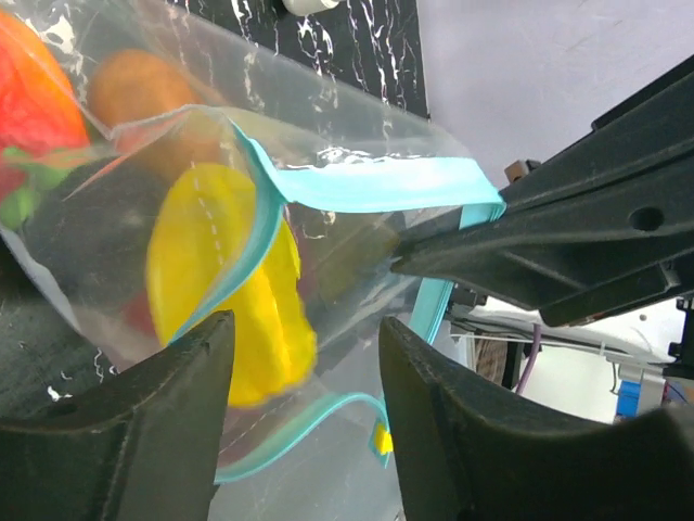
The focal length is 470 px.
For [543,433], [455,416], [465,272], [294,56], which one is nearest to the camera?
[543,433]

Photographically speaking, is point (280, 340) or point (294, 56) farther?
point (294, 56)

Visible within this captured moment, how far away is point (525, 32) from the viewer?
63.2 centimetres

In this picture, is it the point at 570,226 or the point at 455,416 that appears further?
the point at 570,226

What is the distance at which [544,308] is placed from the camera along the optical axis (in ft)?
0.678

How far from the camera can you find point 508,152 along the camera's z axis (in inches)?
28.42

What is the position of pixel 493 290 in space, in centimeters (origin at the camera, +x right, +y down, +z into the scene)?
(5.8, 1.2, 19.0)

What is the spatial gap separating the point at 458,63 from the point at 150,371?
71.0cm

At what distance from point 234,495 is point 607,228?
42.6 centimetres

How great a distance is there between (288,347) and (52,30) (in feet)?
0.802

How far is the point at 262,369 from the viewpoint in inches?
7.02

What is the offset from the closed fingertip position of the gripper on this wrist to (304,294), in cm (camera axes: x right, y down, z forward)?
(-0.3, -0.6, 3.7)

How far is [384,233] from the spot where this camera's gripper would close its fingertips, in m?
0.046

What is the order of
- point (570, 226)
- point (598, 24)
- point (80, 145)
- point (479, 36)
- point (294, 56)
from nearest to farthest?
point (570, 226) < point (80, 145) < point (294, 56) < point (598, 24) < point (479, 36)

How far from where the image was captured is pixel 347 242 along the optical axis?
0.179 meters

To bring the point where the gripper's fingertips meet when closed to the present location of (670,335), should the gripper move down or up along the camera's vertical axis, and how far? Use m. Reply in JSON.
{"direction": "down", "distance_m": 0.054}

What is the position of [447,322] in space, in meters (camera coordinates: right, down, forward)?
(0.182, 0.114, 0.875)

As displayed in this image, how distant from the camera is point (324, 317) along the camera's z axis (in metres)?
0.190

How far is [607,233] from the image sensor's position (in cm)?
15.7

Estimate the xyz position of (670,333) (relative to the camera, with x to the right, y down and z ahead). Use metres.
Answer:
(0.311, 0.071, 0.471)

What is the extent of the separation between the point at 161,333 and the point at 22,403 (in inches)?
6.78

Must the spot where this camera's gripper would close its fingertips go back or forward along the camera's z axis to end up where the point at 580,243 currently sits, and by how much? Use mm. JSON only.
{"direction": "forward", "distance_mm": 36}

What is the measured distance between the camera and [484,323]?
0.883 meters

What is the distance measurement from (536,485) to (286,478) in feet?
1.720

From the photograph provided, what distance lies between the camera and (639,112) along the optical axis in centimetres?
16.2

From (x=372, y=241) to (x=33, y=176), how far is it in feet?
0.506
